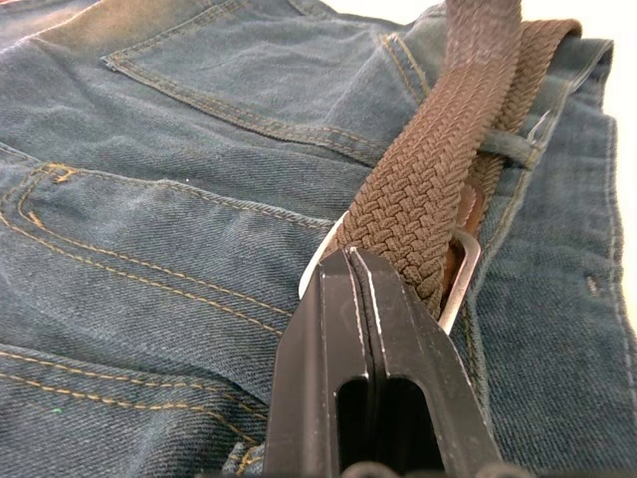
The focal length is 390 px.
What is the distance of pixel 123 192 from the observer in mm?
144

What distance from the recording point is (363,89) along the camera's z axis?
184mm

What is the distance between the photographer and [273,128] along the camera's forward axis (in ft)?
0.582

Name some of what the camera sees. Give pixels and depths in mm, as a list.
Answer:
- dark brown braided belt (438,190): 104 mm
- small silver rectangular metal buckle (459,274): 96 mm

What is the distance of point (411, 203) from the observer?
0.332 feet

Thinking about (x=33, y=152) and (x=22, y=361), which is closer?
(x=22, y=361)

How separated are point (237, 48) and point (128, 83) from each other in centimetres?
7.3

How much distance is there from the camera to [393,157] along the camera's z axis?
11.6 centimetres

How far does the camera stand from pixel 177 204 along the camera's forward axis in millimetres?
137

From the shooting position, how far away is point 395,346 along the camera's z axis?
0.062m

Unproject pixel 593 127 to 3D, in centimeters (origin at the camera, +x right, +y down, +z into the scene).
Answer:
(11.8, -4.8, 16.5)

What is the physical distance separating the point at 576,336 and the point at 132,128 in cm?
18.5

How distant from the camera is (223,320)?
10.5 centimetres

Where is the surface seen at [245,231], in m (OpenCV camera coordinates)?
(-0.024, -0.003, 0.127)

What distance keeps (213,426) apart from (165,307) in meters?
0.038

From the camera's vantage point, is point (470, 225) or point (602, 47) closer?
point (470, 225)

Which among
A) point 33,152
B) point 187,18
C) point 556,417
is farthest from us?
point 187,18

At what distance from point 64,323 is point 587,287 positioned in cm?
14.9
